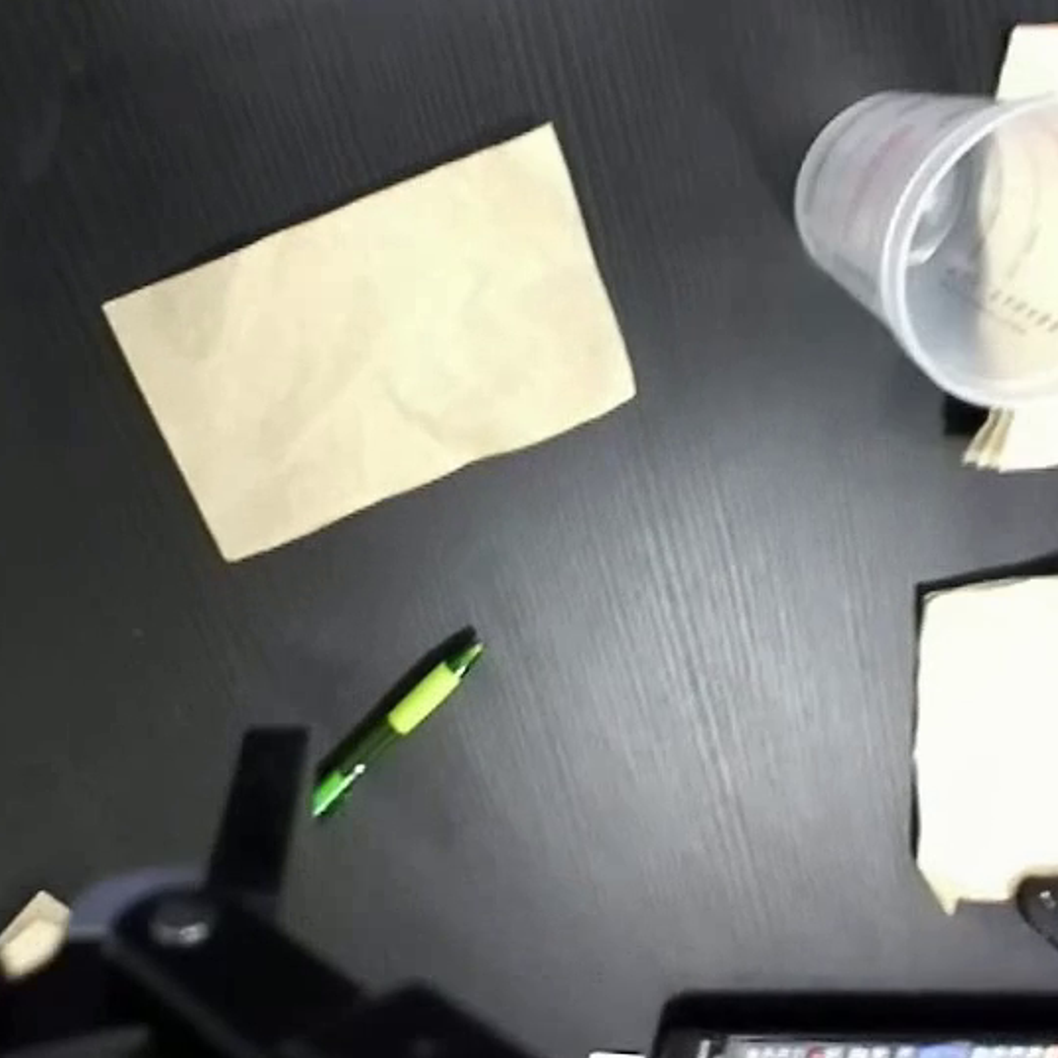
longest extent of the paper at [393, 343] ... 17 cm
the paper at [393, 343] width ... 10 cm
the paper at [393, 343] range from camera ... 52 cm
